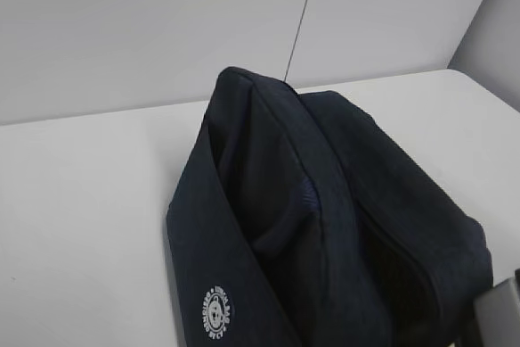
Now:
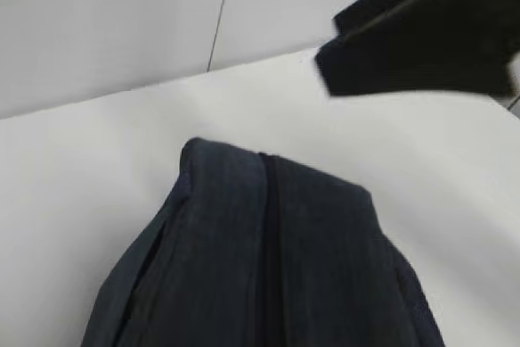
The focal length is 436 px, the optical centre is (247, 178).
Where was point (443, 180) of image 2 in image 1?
[476, 187]
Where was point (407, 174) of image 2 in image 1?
[440, 177]
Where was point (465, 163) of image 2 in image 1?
[499, 177]
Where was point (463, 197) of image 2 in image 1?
[493, 203]
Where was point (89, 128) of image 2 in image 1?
[177, 105]
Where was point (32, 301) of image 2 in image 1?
[119, 206]
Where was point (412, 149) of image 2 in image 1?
[448, 158]
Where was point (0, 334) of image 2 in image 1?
[93, 223]
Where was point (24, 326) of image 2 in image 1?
[111, 220]
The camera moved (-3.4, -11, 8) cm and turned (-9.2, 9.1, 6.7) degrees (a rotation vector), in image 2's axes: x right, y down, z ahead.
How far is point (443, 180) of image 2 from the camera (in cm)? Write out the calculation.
Match in image 1: (476, 187)
Lens distortion: small
With the camera's turn undone = (476, 187) rotated by (9.2, -9.1, -6.7) degrees = (392, 97)
Disparity in y = 97 − 180 = -83 px
Pixels from centre = 97 − 178 = -81 px
Depth = (focal length × move down − pixels from centre × move ahead) / disparity = (436 × (-11) − (-81) × 8) / (-83) = (-4796 − (-648)) / (-83) = -4148 / (-83) = 50.0 cm
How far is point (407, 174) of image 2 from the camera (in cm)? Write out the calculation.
Match in image 1: (440, 177)
Lens distortion: small
With the camera's turn undone = (440, 177) rotated by (9.2, -9.1, -6.7) degrees = (359, 90)
Disparity in y = 90 − 174 = -84 px
Pixels from centre = 90 − 178 = -88 px
Depth = (focal length × move down − pixels from centre × move ahead) / disparity = (436 × (-11) − (-88) × 8) / (-84) = (-4796 − (-704)) / (-84) = -4092 / (-84) = 48.7 cm
